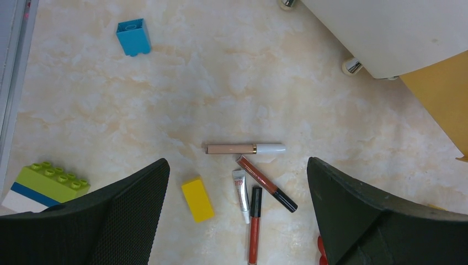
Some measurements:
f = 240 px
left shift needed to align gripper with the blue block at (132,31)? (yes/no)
yes
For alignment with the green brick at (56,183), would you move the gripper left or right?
I'd say left.
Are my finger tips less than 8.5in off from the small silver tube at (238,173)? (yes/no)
yes
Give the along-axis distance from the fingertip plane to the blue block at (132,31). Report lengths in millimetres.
185mm ahead.
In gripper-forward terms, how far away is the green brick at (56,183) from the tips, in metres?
Approx. 0.046m.
